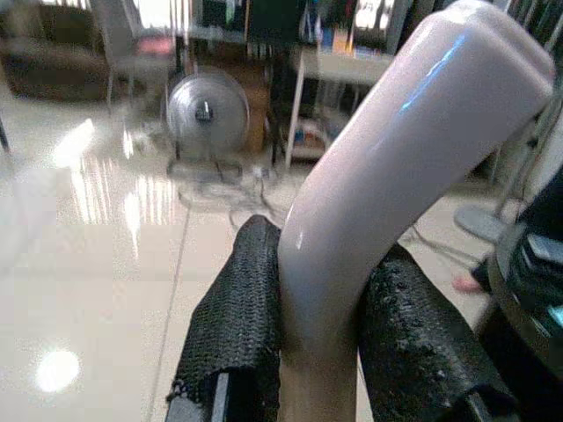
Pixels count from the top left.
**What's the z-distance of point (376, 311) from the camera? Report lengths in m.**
0.066 m, roughly.

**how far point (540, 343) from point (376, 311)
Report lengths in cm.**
Around 74.0 cm.

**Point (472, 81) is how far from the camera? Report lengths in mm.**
Depth: 62 mm.

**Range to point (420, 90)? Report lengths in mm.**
64 mm from the camera.

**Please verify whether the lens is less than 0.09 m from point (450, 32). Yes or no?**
yes

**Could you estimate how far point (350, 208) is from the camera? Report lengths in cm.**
6.8 cm, roughly.

